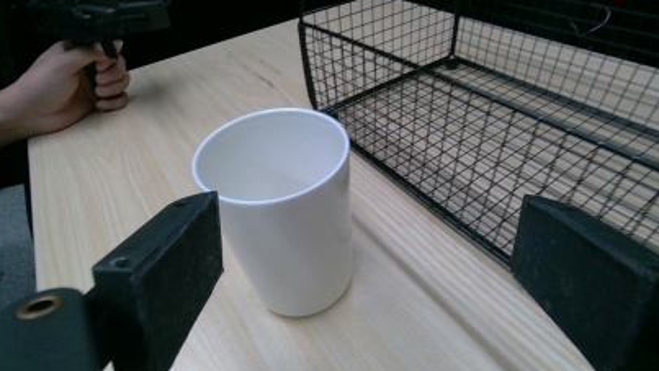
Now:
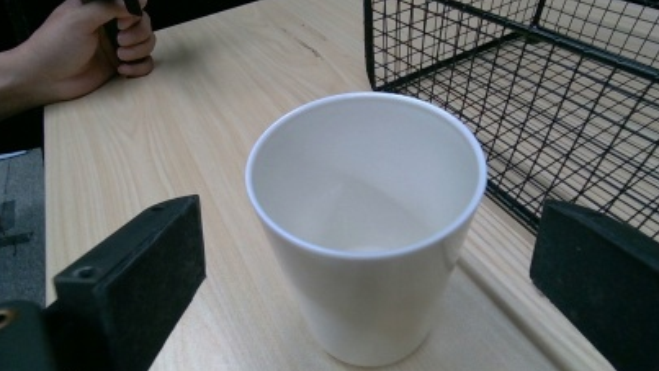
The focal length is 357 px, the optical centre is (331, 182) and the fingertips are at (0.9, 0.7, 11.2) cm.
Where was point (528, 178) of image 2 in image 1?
[433, 173]
